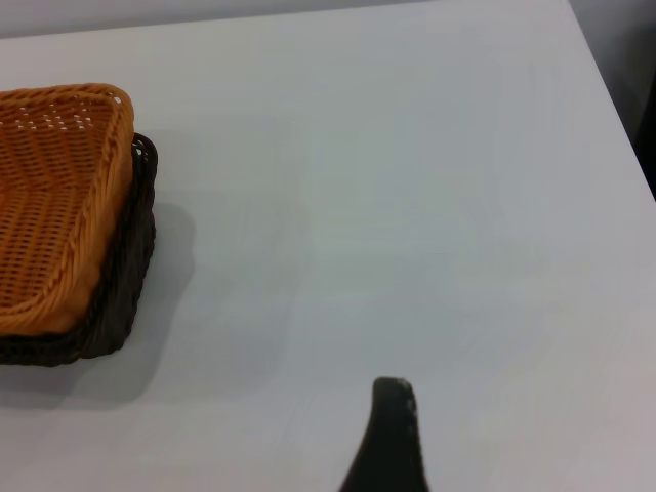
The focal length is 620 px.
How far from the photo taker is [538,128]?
0.625m

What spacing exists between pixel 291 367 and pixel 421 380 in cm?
10.4

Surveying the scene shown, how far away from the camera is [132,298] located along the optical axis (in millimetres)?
509

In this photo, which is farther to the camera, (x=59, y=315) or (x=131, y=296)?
(x=131, y=296)

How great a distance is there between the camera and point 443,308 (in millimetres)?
523

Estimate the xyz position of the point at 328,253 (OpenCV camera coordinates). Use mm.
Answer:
(5, 2, 559)

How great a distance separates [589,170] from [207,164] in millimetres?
369

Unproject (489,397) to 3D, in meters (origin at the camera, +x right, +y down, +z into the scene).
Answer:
(0.127, 0.111, 0.479)

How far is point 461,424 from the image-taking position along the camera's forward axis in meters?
0.469

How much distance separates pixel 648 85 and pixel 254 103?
56.5 cm

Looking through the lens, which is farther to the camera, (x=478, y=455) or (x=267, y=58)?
(x=267, y=58)

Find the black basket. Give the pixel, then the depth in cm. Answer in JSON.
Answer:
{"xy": [128, 267], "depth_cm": 46.8}

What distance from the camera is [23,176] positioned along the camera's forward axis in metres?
0.543

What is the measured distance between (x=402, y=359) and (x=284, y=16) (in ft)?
1.490

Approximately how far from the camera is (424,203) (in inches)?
22.94

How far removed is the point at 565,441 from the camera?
458mm

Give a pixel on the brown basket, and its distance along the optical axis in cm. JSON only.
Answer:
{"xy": [51, 205], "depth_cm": 54.1}

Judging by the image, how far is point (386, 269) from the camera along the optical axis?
547 millimetres
